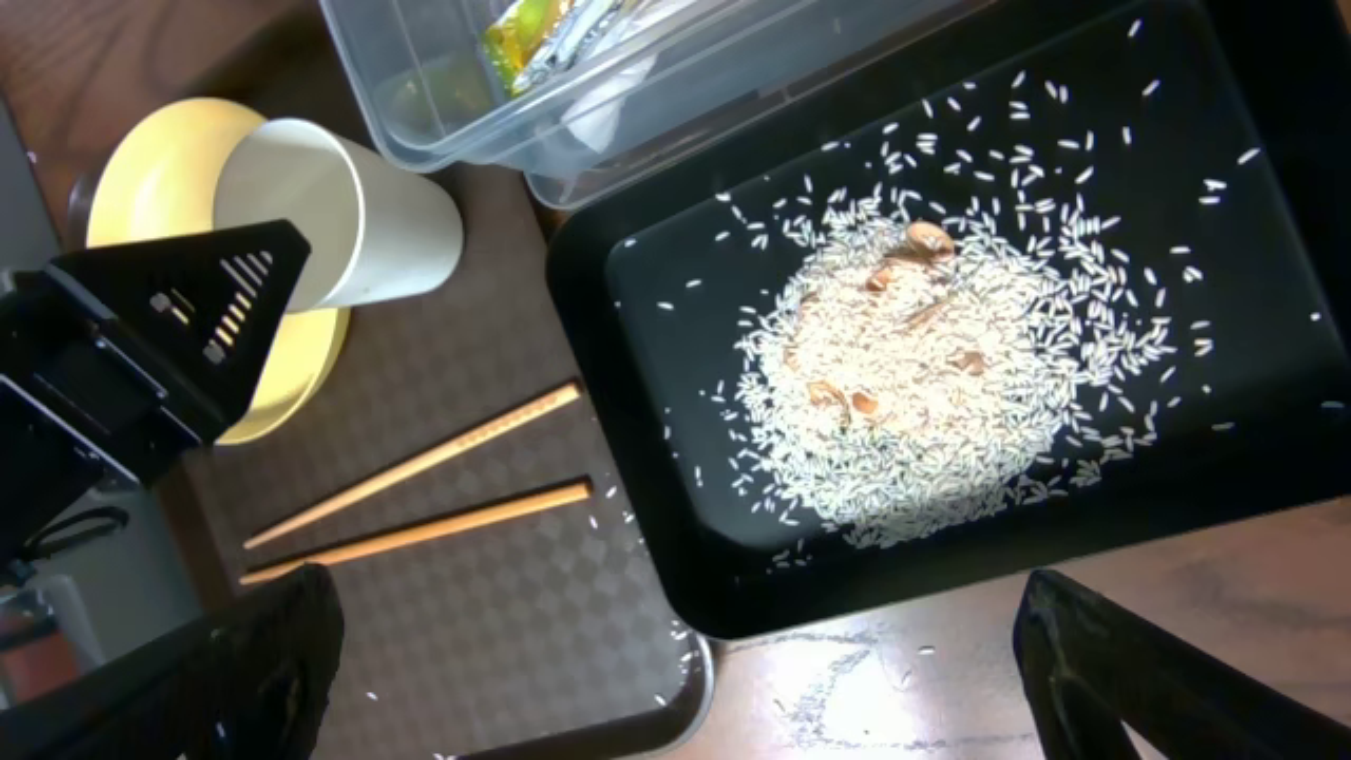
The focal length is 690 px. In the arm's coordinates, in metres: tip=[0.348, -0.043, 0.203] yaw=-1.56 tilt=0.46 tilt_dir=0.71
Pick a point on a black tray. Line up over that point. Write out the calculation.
Black tray: at (1250, 64)
Where the gripper would land: (819, 420)
Gap right in the image ≈ 0.143 m
Gap up in the image ≈ 0.132 m
Image right, in the arm's axes = (cos(yaw), sin(yaw)) = (cos(-1.56), sin(-1.56)) = (0.011, -1.000)
Image up, in the arm's axes = (-sin(yaw), cos(yaw)) = (1.000, 0.011)
Move = gap right × image right + gap up × image up = 0.143 × (0.011, -1.000) + 0.132 × (1.000, 0.011) = (0.134, -0.142) m
Goal = tip + move = (0.348, -0.043) + (0.134, -0.142) = (0.482, -0.185) m
Distance to move = √(0.134² + (-0.142)²) = 0.195 m
Already lined up (within 0.02 m)? 0.195 ≥ 0.02, so no
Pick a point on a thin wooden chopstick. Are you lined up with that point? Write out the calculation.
Thin wooden chopstick: at (560, 397)
Where the gripper would land: (819, 420)
Gap right in the image ≈ -0.122 m
Gap up in the image ≈ 0.005 m
Image right, in the arm's axes = (cos(yaw), sin(yaw)) = (cos(-1.56), sin(-1.56)) = (0.011, -1.000)
Image up, in the arm's axes = (-sin(yaw), cos(yaw)) = (1.000, 0.011)
Move = gap right × image right + gap up × image up = -0.122 × (0.011, -1.000) + 0.005 × (1.000, 0.011) = (0.004, 0.122) m
Goal = tip + move = (0.348, -0.043) + (0.004, 0.122) = (0.352, 0.079) m
Distance to move = √(0.004² + 0.122²) = 0.122 m
Lined up (within 0.02 m)? 0.122 ≥ 0.02, so no
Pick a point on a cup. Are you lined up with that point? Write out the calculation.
Cup: at (372, 214)
Where the gripper would land: (819, 420)
Gap right in the image ≈ -0.162 m
Gap up in the image ≈ 0.083 m
Image right, in the arm's axes = (cos(yaw), sin(yaw)) = (cos(-1.56), sin(-1.56)) = (0.011, -1.000)
Image up, in the arm's axes = (-sin(yaw), cos(yaw)) = (1.000, 0.011)
Move = gap right × image right + gap up × image up = -0.162 × (0.011, -1.000) + 0.083 × (1.000, 0.011) = (0.081, 0.163) m
Goal = tip + move = (0.348, -0.043) + (0.081, 0.163) = (0.429, 0.120) m
Distance to move = √(0.081² + 0.163²) = 0.182 m
Lined up (within 0.02 m)? 0.182 ≥ 0.02, so no
